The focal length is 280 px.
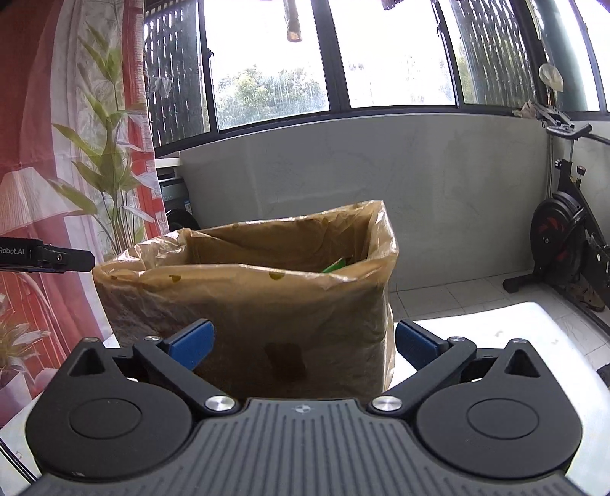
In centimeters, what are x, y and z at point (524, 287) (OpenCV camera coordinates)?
(128.1, 20.5, 127.5)

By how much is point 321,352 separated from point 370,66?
1.659m

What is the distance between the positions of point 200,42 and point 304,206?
49.11 inches

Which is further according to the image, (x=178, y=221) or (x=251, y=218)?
(x=251, y=218)

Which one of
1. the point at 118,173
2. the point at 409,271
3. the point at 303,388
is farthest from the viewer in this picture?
the point at 409,271

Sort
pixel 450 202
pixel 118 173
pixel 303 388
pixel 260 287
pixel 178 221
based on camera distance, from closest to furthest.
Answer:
pixel 260 287
pixel 303 388
pixel 118 173
pixel 178 221
pixel 450 202

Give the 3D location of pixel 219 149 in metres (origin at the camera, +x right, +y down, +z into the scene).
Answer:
(-0.454, -0.556, 1.421)

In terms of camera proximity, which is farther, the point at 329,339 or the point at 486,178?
the point at 486,178

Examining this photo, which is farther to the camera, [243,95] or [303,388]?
[243,95]

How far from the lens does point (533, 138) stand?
1.200 m

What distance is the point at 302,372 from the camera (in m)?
0.202

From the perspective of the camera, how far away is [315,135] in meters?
1.358

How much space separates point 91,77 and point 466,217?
1.778 meters

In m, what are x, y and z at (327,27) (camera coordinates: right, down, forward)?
(0.140, -1.306, 1.273)

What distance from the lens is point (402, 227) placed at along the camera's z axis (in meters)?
1.472

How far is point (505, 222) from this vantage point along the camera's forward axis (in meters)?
1.396

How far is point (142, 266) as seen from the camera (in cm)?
31.2

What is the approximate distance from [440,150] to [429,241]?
0.506 meters

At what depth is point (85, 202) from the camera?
54.0 centimetres

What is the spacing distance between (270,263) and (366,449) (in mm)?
354

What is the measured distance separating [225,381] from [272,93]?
5.205ft

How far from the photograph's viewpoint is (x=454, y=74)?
1.272 meters

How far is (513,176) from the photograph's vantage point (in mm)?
1303
